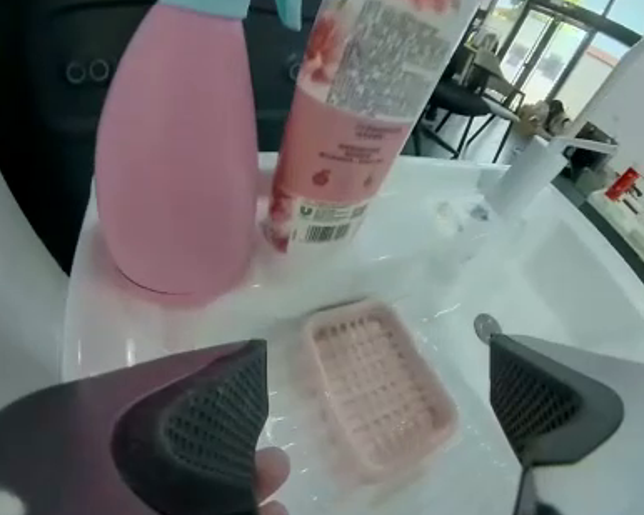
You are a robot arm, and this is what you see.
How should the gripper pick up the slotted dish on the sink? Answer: Gently, by its opposite side edges
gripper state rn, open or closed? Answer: Open
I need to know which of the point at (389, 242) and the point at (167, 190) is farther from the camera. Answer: I think the point at (389, 242).
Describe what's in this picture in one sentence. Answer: An open gripper reaches over a white sink with a pink slotted dish in front of two pinkish bottles, with chairs and glass doors in the background.
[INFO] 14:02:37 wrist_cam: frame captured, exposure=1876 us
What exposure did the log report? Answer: 1876 us
